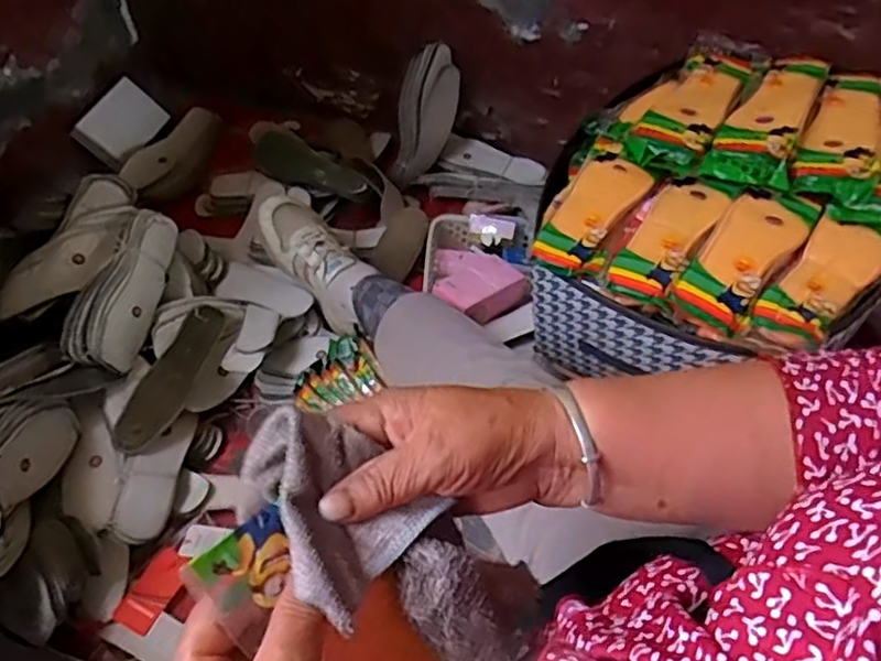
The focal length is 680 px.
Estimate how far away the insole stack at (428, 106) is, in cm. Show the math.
Opposite edges: (437, 41), (414, 181)
Physical size ≈ 24.2 cm
Size in pixels = √((437 - 414)² + (181 - 41)²) = 142 px
Depth = focal length × physical size / size in pixels = 680 × 24.2 / 142 = 115.9 cm
